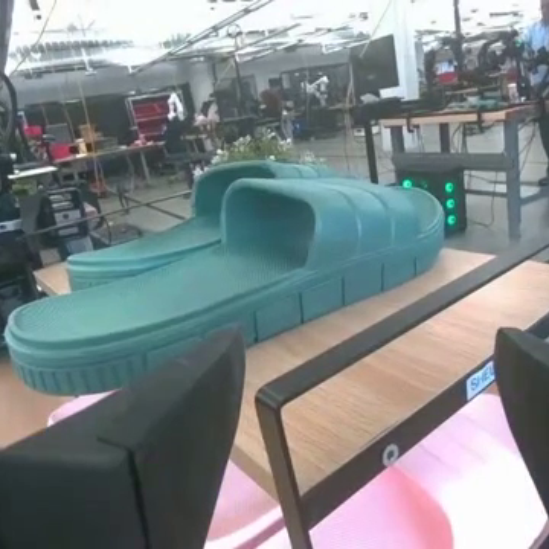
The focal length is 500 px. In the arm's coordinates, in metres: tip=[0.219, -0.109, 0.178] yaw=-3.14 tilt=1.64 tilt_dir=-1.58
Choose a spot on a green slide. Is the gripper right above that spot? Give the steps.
Green slide: at (331, 241)
Spot straight below the gripper: (402, 534)
Error right in the picture: about -0.009 m
Error up in the picture: about 0.132 m
Picture right, in the arm's axes = (cos(yaw), sin(yaw)) = (cos(-3.14), sin(-3.14)) = (-1.000, -0.002)
Picture up, in the arm's axes = (-sin(yaw), cos(yaw)) = (0.002, -1.000)
Move = error right * picture right + error up * picture up = -0.009 * (-1.000, -0.002) + 0.132 * (0.002, -1.000) = (0.009, -0.132) m
Target = tip + move = (0.219, -0.109) + (0.009, -0.132) = (0.228, -0.241) m
Distance to move = sqrt(0.009^2 + (-0.132)^2) = 0.132 m
Lined up (within 0.02 m)? 0.132 >= 0.02, so no
